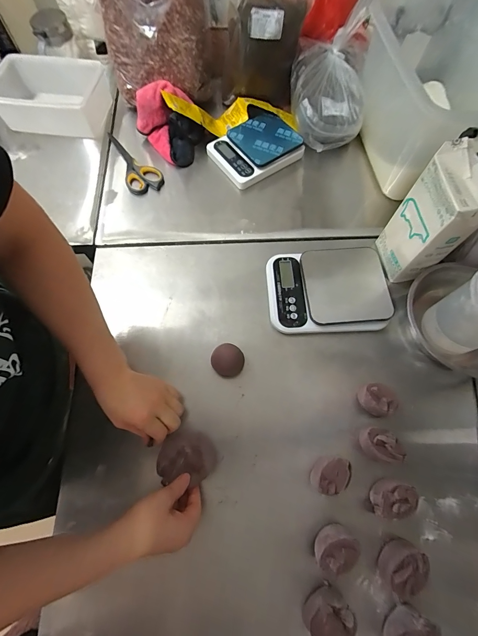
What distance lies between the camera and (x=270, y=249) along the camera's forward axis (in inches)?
21.80

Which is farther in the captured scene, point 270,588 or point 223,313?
point 223,313

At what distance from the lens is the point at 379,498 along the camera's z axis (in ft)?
1.257

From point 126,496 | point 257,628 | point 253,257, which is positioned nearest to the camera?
point 257,628

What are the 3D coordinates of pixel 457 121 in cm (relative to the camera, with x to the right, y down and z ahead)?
(30.8, -27.8, 42.2)

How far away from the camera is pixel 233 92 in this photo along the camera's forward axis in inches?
27.33

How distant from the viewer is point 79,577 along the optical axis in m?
0.280

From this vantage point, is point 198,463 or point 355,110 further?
point 355,110

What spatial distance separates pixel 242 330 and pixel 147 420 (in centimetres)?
20.6

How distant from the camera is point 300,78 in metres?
0.620

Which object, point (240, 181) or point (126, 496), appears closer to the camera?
point (126, 496)

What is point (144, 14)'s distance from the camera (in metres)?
0.579

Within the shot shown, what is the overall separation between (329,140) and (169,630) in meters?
0.847

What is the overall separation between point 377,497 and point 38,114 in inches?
36.49

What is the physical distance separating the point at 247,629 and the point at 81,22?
1.196 m

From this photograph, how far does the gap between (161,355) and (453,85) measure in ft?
2.616

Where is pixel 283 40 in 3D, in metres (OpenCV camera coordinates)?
(0.090, -0.560, 0.602)

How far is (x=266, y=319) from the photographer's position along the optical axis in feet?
1.683

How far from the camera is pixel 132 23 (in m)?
0.589

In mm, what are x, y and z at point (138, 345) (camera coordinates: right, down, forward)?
(-166, 46, 497)

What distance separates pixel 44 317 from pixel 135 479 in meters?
0.286

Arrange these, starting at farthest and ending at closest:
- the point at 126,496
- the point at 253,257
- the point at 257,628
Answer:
the point at 253,257 > the point at 126,496 > the point at 257,628

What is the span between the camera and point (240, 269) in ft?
1.808
